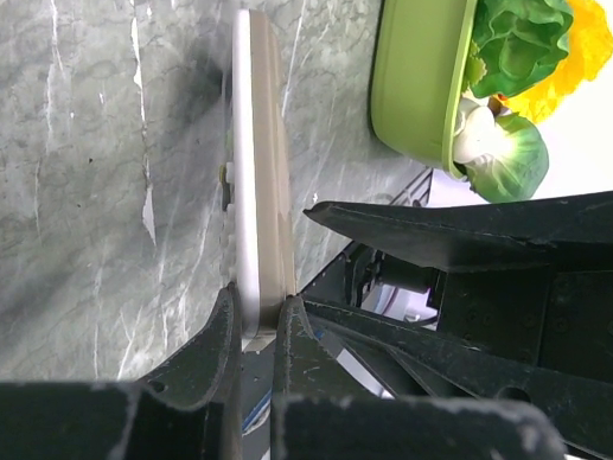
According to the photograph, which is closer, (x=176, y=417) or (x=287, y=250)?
(x=176, y=417)

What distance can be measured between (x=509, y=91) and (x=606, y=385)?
349 millimetres

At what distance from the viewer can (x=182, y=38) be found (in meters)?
0.19

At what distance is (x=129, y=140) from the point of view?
0.18m

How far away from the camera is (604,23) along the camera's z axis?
44.9 centimetres

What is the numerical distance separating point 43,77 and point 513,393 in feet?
0.56

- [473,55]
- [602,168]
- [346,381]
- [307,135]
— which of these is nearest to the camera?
[346,381]

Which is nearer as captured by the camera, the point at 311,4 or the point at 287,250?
the point at 287,250

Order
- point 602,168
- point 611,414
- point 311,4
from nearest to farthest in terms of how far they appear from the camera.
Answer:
point 611,414
point 311,4
point 602,168

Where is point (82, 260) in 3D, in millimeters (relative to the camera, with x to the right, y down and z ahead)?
(-83, 11, 168)

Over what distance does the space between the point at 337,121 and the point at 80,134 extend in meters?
0.24

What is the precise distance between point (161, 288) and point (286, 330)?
123mm

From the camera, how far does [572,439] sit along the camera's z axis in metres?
0.12

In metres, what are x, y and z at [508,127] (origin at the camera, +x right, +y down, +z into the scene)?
(0.200, -0.102, 0.471)

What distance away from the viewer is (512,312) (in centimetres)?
17.7

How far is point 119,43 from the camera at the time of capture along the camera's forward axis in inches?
6.43

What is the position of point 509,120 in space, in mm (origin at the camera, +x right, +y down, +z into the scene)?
(207, -112, 486)

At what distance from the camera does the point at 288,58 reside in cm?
27.6

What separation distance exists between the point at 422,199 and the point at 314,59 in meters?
0.50

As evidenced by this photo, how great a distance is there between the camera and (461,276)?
202 millimetres

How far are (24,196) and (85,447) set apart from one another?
0.14 metres

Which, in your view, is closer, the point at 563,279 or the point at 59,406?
the point at 59,406

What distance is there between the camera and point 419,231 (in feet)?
0.55
